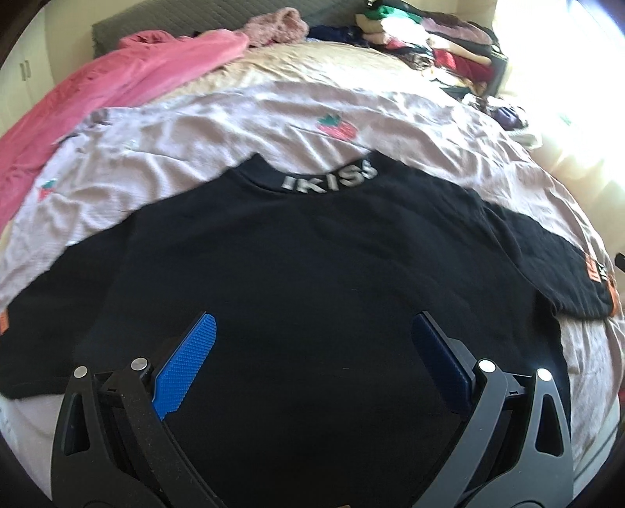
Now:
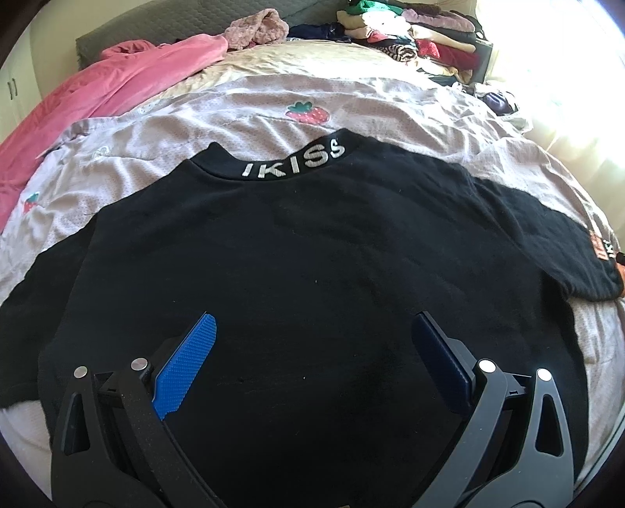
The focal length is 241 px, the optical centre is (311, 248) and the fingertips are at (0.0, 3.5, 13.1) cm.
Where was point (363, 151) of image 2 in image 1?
[392, 174]
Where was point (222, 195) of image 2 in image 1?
[265, 205]
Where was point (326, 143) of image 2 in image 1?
[359, 164]
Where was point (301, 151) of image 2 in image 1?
[337, 169]
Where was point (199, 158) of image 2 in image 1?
[243, 168]
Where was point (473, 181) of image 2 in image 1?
[483, 205]
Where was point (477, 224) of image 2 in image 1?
[484, 246]
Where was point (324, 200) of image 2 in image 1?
[358, 218]
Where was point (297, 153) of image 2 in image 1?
[333, 171]
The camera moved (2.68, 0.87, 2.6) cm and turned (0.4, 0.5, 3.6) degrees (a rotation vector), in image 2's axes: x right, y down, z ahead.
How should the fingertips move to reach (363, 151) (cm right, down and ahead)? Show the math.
In image 1: (392, 174)
Lens distortion: small
Without the rotation = (392, 174) rotated by (-0.4, -0.5, -3.6) degrees = (385, 171)
Parallax in x = 385 - 363 = 22 px
Pixels from centre = 385 - 311 = 74 px
Depth = (focal length * move right - pixels from centre * move ahead) / parallax = (241 * 2.68 - 74 * 2.6) / 22 = (645.88 - 192.4) / 22 = 453.48 / 22 = 20.6 cm
Right of the camera ≈ 4.8 cm
Down from the camera ≈ -9.0 cm
Offset = (right, down, depth) - fingertips = (4.8, -9.0, 20.6) - (0.0, 3.5, 13.1) = (4.8, -12.5, 7.5) cm
Between the fingers? no
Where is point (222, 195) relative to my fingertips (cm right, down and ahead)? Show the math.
In image 1: (265, 205)
Lens distortion: too large to triangulate
Estimated depth ≈ 17.3 cm
Right of the camera ≈ -6.9 cm
Down from the camera ≈ -4.1 cm
Offset = (right, down, depth) - fingertips = (-6.9, -4.1, 17.3) - (0.0, 3.5, 13.1) = (-6.9, -7.6, 4.2) cm
Between the fingers? no
